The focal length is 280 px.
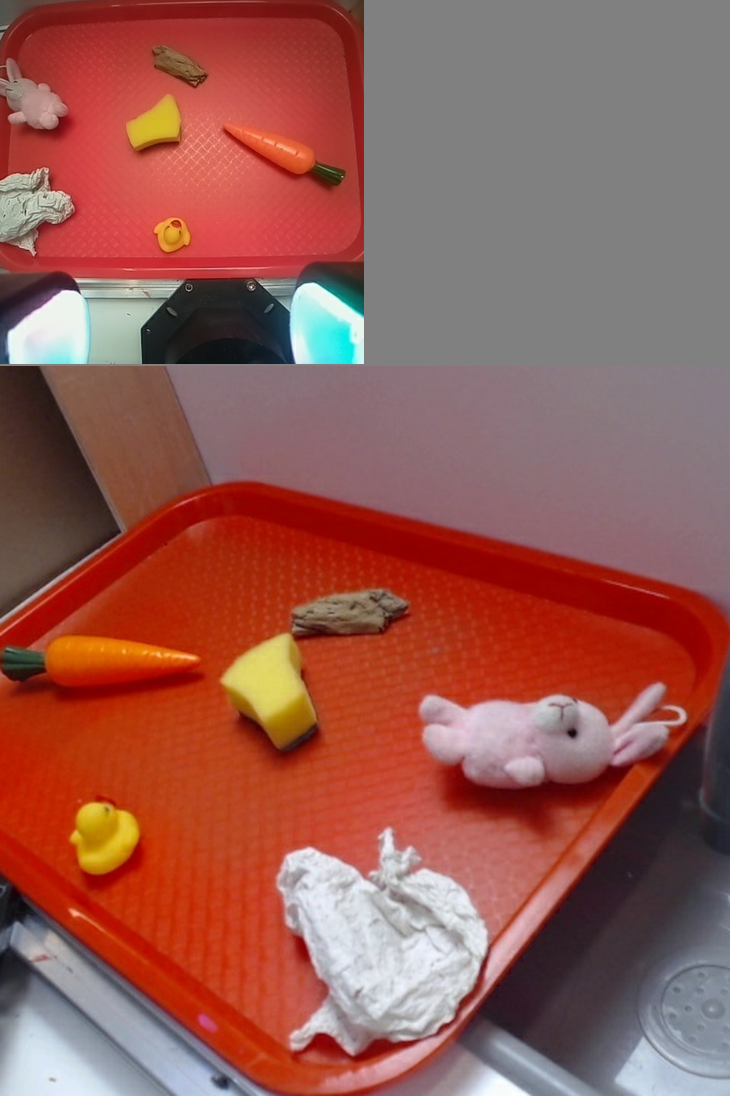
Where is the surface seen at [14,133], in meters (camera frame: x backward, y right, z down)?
(-0.341, -0.209, -0.061)

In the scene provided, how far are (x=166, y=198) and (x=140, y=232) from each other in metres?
0.049

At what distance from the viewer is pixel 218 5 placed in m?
0.339

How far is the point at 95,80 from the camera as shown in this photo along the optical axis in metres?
0.343

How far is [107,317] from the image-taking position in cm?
31.6

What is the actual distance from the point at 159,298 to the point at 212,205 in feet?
0.400

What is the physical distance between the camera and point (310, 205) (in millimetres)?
320

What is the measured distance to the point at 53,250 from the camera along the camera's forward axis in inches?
12.57

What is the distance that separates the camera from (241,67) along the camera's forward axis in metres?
0.341

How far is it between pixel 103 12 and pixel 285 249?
0.365 meters

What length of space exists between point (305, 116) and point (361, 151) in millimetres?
76

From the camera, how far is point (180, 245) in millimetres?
310

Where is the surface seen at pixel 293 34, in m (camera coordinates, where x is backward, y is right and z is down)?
(-0.345, 0.140, -0.186)

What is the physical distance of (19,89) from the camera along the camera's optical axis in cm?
32.1

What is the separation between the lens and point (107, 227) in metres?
0.321

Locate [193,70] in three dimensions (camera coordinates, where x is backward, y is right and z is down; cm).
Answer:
(-33.2, 1.4, -13.2)

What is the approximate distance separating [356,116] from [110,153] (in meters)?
0.296

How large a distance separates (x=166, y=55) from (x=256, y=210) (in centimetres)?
21.5
